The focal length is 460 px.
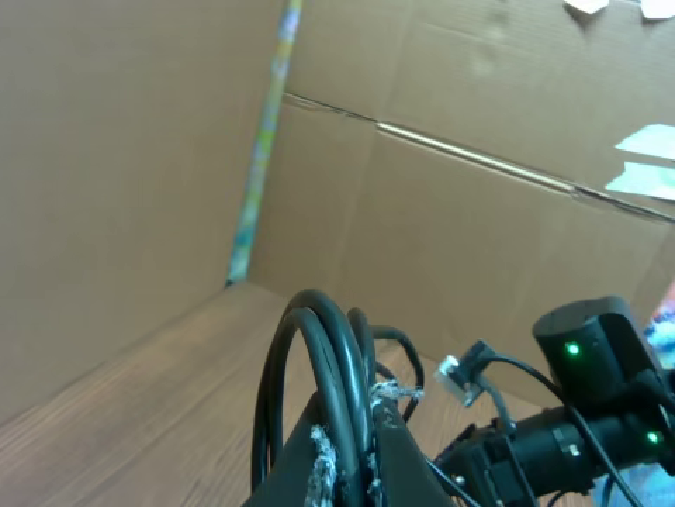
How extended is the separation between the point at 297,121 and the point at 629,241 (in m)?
0.666

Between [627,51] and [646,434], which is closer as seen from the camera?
[646,434]

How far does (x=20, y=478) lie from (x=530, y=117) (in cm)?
89.7

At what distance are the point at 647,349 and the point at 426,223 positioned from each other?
0.601 meters

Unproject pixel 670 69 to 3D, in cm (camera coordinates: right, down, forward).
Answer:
(52.2, -28.9, 68.5)

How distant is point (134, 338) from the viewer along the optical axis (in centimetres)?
80.6

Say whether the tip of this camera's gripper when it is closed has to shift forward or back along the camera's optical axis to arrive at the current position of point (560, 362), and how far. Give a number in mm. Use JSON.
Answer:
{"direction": "forward", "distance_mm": 242}

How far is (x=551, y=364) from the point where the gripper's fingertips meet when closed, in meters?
0.302

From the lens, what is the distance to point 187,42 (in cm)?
65.7

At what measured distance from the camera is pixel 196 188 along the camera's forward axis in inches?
31.83

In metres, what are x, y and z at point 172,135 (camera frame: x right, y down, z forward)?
(-0.249, -0.178, 0.703)

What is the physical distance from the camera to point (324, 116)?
91.6 cm

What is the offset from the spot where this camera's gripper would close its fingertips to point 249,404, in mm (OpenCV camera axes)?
(-145, 209, 647)

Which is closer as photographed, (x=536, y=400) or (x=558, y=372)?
(x=558, y=372)

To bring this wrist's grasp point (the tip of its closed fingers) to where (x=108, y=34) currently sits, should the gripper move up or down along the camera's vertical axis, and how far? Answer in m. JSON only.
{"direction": "up", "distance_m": 0.287}

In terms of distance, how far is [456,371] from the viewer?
375mm

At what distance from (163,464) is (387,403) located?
0.628 metres

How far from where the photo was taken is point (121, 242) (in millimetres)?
691

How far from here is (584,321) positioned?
1.072 feet

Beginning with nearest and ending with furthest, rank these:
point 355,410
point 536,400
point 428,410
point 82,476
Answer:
point 355,410 → point 82,476 → point 428,410 → point 536,400

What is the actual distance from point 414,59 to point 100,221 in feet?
1.921

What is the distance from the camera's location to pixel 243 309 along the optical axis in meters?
0.990

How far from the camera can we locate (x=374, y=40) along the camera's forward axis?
83.9cm

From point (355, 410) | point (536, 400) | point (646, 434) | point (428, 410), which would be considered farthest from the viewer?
point (536, 400)

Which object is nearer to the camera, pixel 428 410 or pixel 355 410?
pixel 355 410

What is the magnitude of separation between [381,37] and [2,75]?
23.52 inches

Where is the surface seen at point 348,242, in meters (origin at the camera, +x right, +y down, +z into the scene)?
(0.023, -0.022, 0.975)
